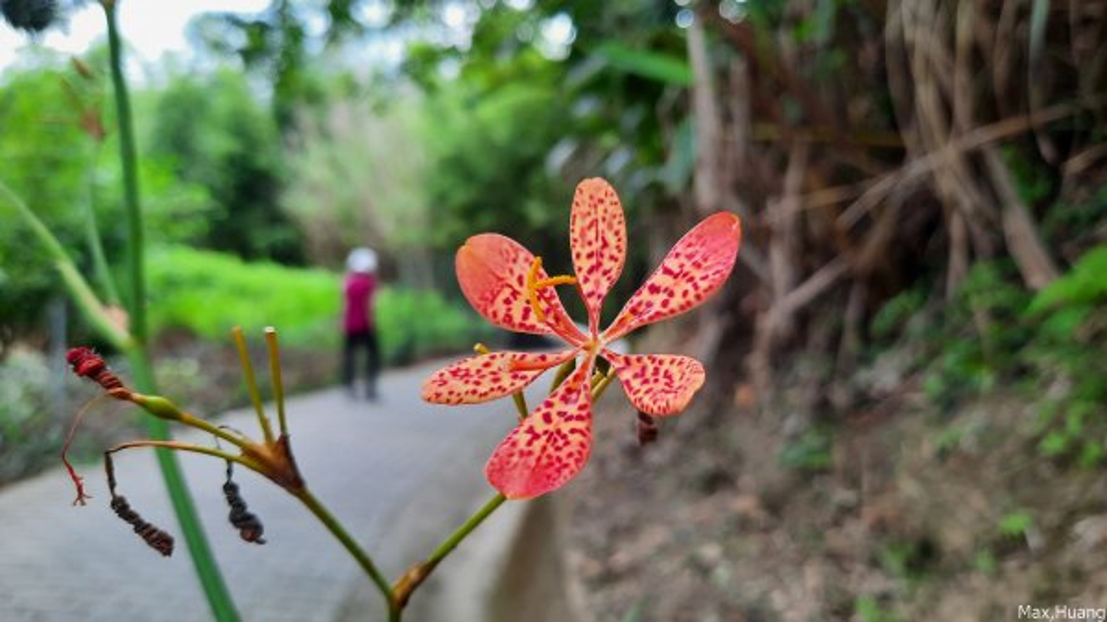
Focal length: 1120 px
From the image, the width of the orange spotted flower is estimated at 4 centimetres.
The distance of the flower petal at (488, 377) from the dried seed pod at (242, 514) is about 5 centimetres.
